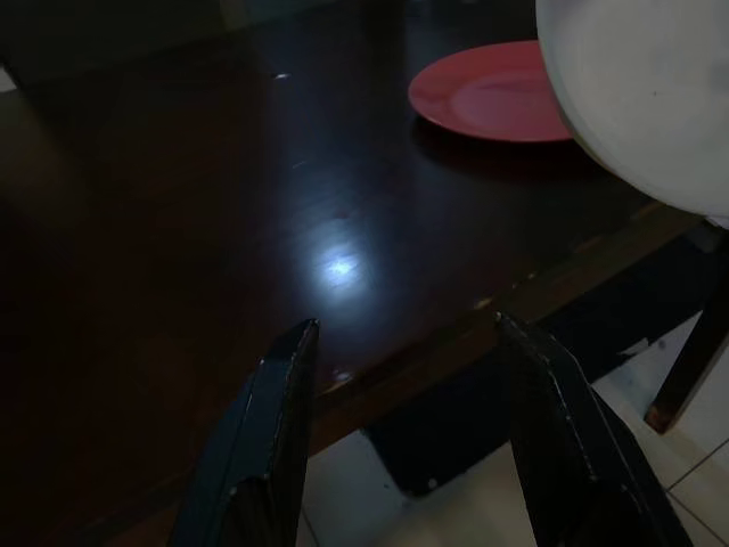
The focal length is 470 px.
The actual distance between point (251, 284) and point (245, 425) is close to 7.2 inches.
The actual distance between point (465, 210) and point (550, 340) is close to 7.5 inches.
The actual distance between point (246, 288) and point (351, 494) is close to 27.2 inches.
Point (246, 288) has a depth from the camera of 9.7 inches.
Of point (465, 210) and point (245, 425), the lower depth value goes to point (245, 425).
